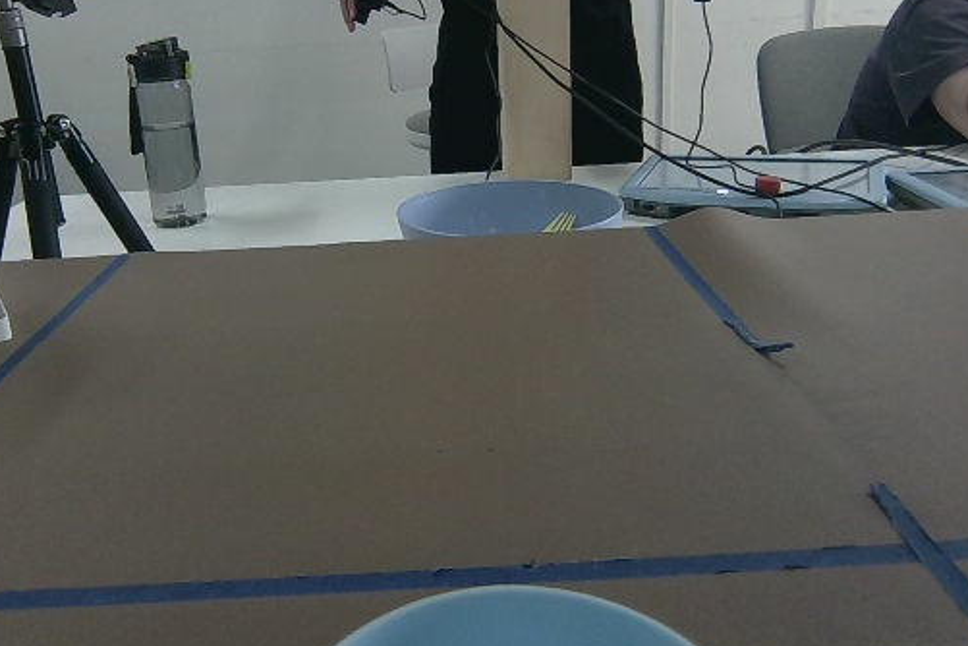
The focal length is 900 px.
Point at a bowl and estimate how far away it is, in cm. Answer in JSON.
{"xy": [495, 207], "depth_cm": 86.5}
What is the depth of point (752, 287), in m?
0.552
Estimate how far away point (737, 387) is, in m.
0.426
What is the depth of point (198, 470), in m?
0.381
